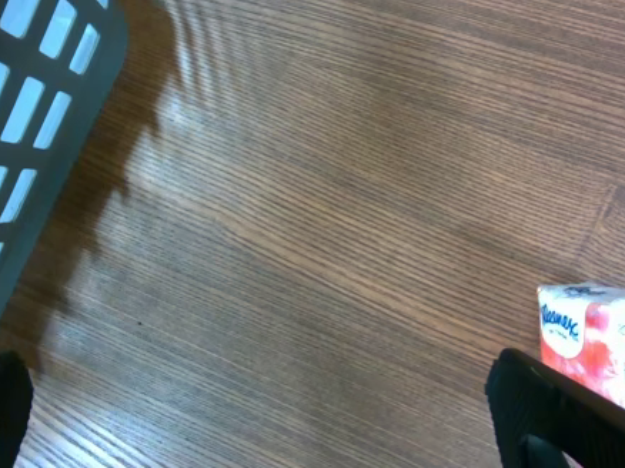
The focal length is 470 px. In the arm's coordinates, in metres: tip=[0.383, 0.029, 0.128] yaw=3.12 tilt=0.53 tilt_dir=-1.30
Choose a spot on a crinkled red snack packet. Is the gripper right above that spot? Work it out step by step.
Crinkled red snack packet: pixel (614, 331)
Spot straight below the gripper: (306, 294)
Gap right in the picture ≈ 0.113 m
Gap up in the picture ≈ -0.004 m
Picture right, in the arm's axes = (cos(yaw), sin(yaw)) = (cos(3.12), sin(3.12)) = (-1.000, 0.022)
Picture up, in the arm's axes = (-sin(yaw), cos(yaw)) = (-0.022, -1.000)
Move = gap right × picture right + gap up × picture up = 0.113 × (-1.000, 0.022) + (-0.004) × (-0.022, -1.000) = (-0.113, 0.006) m
Target = tip + move = (0.383, 0.029) + (-0.113, 0.006) = (0.270, 0.035) m
Distance to move = √((-0.113)² + 0.006²) = 0.113 m
Lined up (within 0.02 m)? 0.113 ≥ 0.02, so no
